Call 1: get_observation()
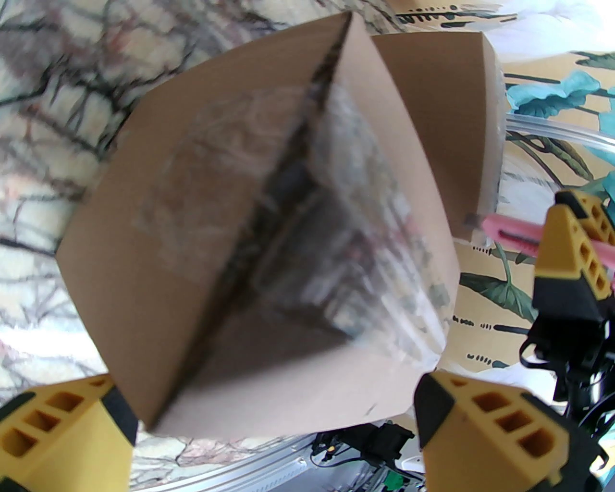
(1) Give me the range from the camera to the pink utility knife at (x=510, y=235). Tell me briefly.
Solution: 170 millimetres or so.
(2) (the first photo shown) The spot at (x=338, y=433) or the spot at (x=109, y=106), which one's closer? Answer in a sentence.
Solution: The spot at (x=109, y=106) is closer.
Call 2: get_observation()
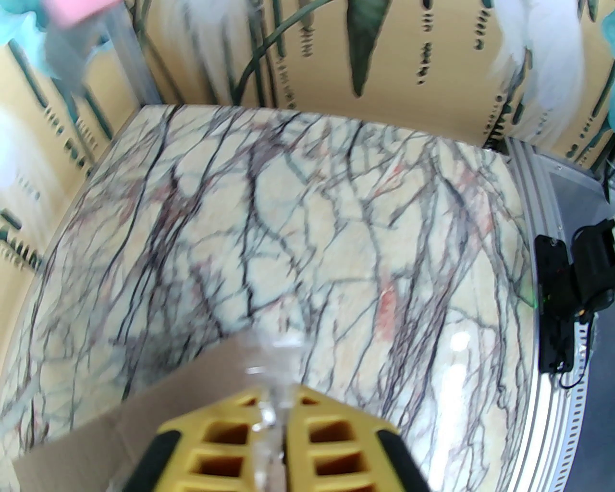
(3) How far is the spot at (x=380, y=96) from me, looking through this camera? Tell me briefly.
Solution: Looks like 490 millimetres.
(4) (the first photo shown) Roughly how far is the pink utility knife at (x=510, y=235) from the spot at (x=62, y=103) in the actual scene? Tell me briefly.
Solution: Estimated: 303 millimetres.
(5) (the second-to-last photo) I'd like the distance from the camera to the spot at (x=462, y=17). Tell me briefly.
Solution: About 369 millimetres from the camera.
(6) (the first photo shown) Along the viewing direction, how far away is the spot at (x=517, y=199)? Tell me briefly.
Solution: Roughly 632 millimetres.
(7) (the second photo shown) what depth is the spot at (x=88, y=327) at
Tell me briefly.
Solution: 347 millimetres, roughly.
